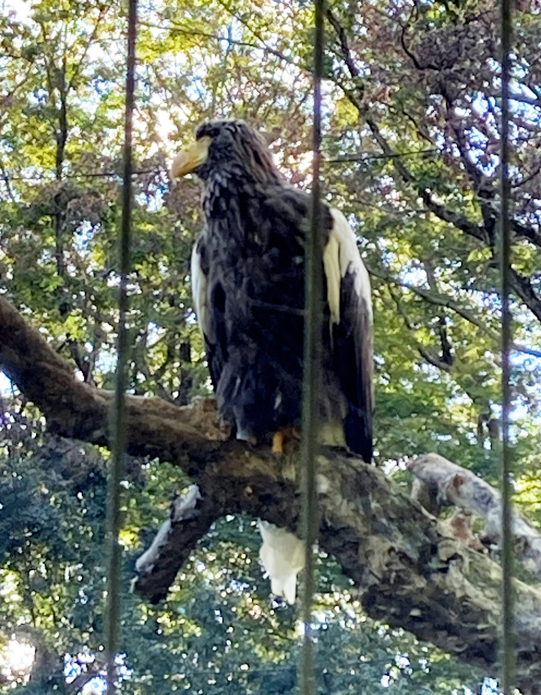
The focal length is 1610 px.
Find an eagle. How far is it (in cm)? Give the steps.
Pixel: (275, 307)
Endpoints: (233, 123), (293, 599)
Apparent size = √((293 - 233)² + (599 - 123)²) = 480 px
Physical size ≈ 88.0 cm
Depth = focal length · physical size / apparent size = 1610 · 88.0 / 480 = 295.2 cm
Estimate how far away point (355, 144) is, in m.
2.914
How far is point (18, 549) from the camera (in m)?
2.706
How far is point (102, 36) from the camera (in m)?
2.882
